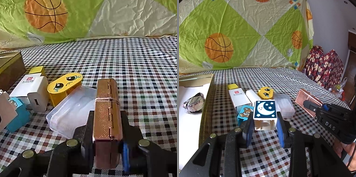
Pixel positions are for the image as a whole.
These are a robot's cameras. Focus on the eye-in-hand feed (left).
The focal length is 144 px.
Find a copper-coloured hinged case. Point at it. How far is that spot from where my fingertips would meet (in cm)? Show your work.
Where the fingertips would meet: pixel (107, 117), depth ~ 12.9 cm
Copper-coloured hinged case: pixel (106, 106), depth ~ 10.3 cm
Ahead = object depth - fingertip depth = 10.3 - 12.9 = -2.6 cm
Right of the fingertips ~ -0.1 cm
Down from the fingertips ~ -1.6 cm
Distance = sqrt(ahead**2 + right**2 + down**2) = sqrt((-2.6)**2 + (-0.1)**2 + (-1.6)**2) = 3.1 cm
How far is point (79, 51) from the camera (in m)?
0.408
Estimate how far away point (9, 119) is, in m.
0.122
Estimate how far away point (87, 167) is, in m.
0.065
